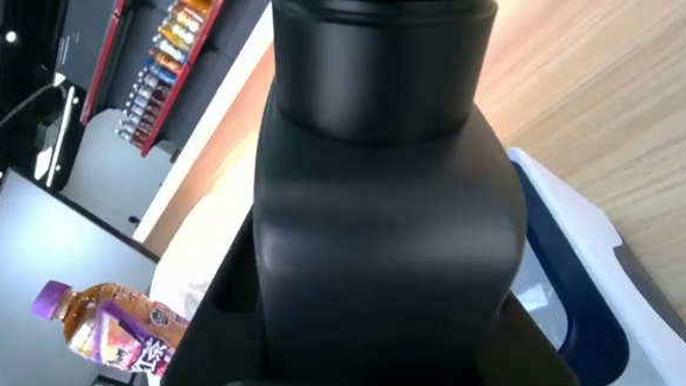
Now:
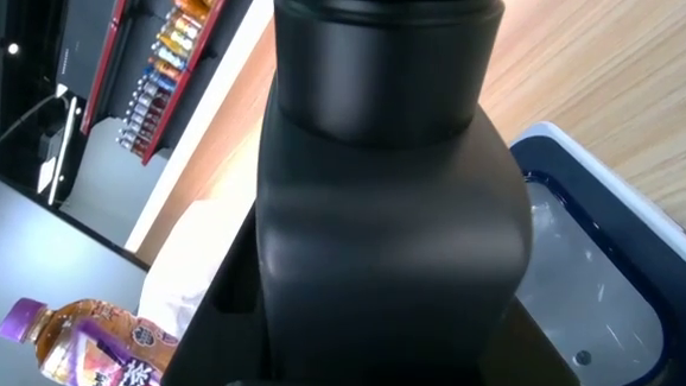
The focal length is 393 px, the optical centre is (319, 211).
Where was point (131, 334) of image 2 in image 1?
[148, 315]
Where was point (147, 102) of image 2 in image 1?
[147, 94]
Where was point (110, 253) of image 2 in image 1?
[119, 242]
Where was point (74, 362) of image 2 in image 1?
[98, 339]
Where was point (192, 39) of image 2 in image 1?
[194, 33]
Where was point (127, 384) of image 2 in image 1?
[145, 359]
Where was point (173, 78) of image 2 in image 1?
[174, 71]
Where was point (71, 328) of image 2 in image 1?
[96, 308]
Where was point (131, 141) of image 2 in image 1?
[130, 133]
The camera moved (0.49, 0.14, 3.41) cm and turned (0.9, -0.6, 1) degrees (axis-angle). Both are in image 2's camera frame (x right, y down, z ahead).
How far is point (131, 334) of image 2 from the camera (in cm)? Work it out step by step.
Match in image 1: (148, 315)
Lens distortion: small
Corrected for the turn = (148, 315) rotated by (-0.9, 0.6, -1) degrees = (154, 324)
Parallax in x = 154 - 131 = 23 px
Pixels from centre = 154 - 319 = -165 px
Depth = (focal length * move right - pixels from centre * move ahead) / parallax = (393 * 0.49 - (-165) * 3.41) / 23 = (192.57 - (-562.65)) / 23 = 755.22 / 23 = 32.8 cm
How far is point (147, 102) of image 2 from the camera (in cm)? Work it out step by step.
Match in image 1: (147, 94)
Lens distortion: small
Corrected for the turn = (147, 94) rotated by (-0.9, 0.6, -1) degrees = (151, 104)
Parallax in x = 151 - 147 = 4 px, too small to triangulate
Depth by eye: about 208.6 cm
